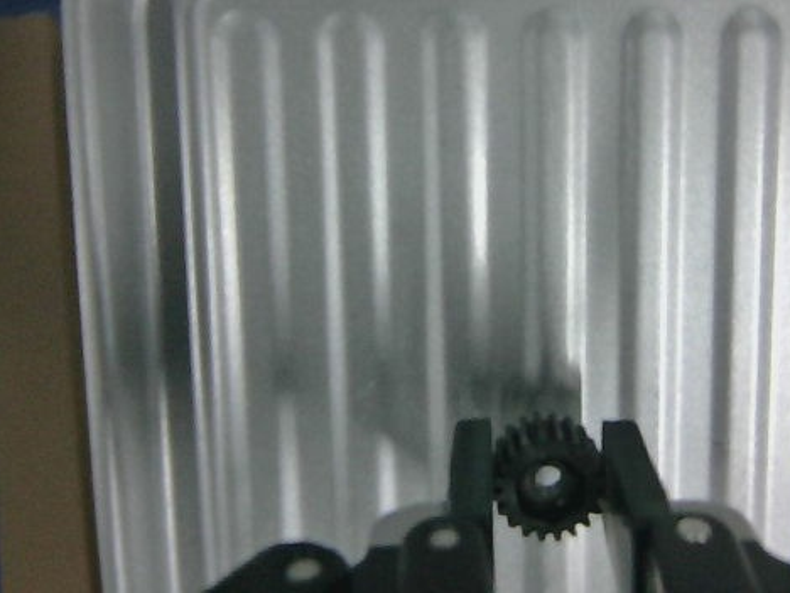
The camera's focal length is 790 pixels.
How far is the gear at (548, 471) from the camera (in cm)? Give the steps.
Physical size ≈ 2.1 cm
Endpoints: (548, 416), (548, 533)
Size in pixels = 533 − 416 = 117 px
Distance from the camera = focal length × physical size ÷ size in pixels = 790 × 2.1 ÷ 117 = 14.2 cm
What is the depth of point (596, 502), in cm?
12.5
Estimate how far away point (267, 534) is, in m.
0.166
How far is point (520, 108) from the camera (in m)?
0.160
